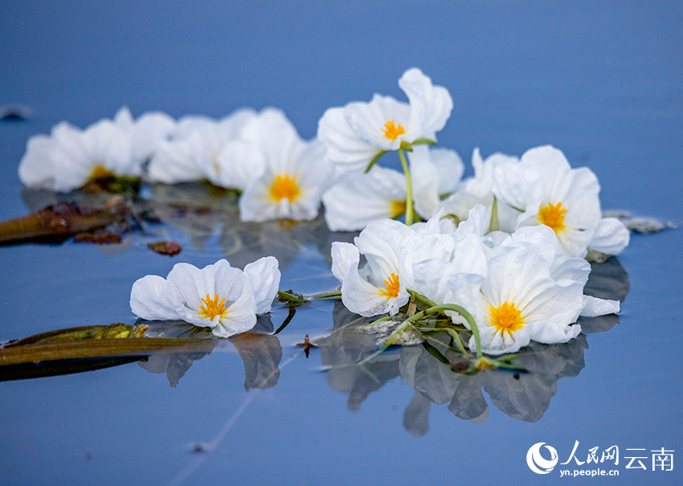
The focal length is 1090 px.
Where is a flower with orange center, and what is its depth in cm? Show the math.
Pixel: (217, 293)
Edge pixels: (130, 301), (276, 290)
Size in pixels = √((276 − 130)² + (301 − 290)²) = 146 px
True size ≈ 4.8 cm
Distance = focal length × true size / size in pixels = 1090 × 4.8 / 146 = 35.8 cm
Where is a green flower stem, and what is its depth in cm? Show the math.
Pixel: (408, 189)
Edge pixels: (402, 149), (411, 224)
Size in pixels = √((411 − 402)² + (224 − 149)²) = 76 px
True size ≈ 2.9 cm
Distance = focal length × true size / size in pixels = 1090 × 2.9 / 76 = 41.6 cm
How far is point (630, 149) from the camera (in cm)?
54.9
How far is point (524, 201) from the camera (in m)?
0.39
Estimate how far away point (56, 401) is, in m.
0.33
